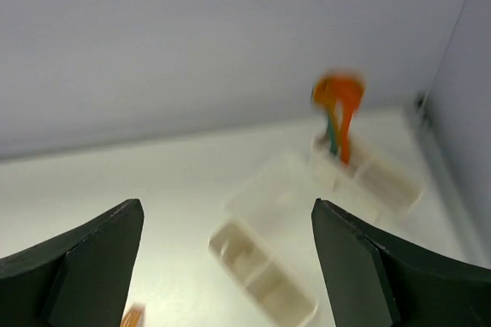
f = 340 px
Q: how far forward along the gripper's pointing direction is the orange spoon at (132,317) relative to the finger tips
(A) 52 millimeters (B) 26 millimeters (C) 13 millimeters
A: (A)
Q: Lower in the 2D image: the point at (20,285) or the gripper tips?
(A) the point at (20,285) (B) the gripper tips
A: (A)
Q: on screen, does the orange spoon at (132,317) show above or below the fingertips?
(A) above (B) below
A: (B)
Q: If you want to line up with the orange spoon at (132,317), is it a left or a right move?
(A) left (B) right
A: (A)
